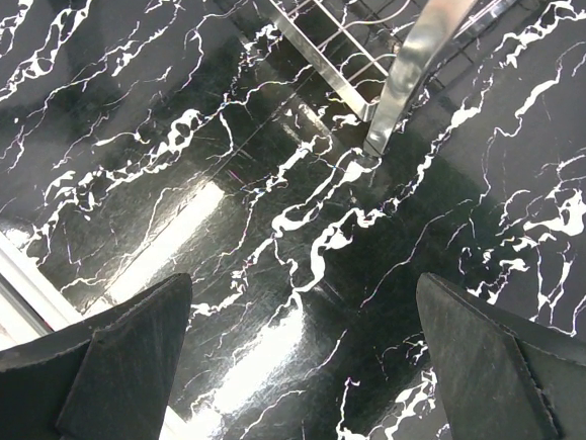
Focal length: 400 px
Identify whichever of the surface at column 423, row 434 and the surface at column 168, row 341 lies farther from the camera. The surface at column 423, row 434 is more distant.
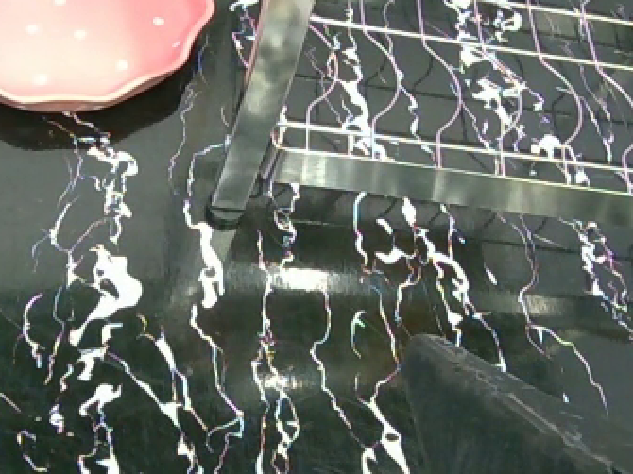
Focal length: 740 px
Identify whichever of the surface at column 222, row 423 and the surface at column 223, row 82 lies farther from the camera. The surface at column 223, row 82 is more distant.
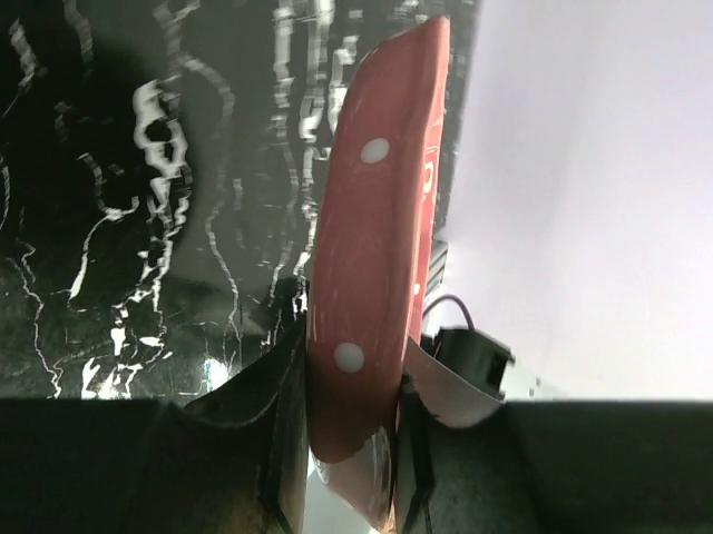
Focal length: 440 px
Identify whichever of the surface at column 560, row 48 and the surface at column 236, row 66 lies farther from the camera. The surface at column 560, row 48 is more distant.
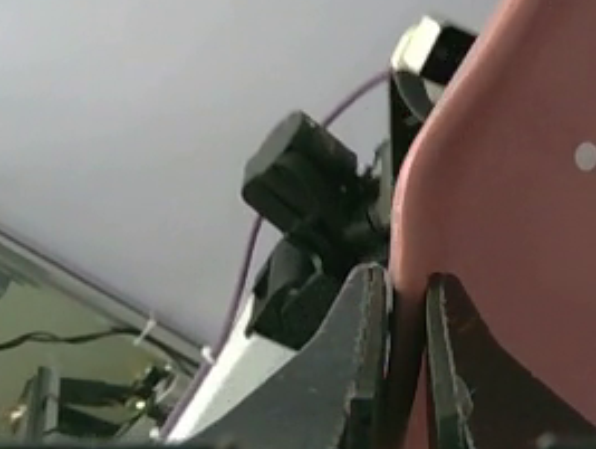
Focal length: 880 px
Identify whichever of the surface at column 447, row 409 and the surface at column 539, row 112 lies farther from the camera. The surface at column 539, row 112 is more distant.
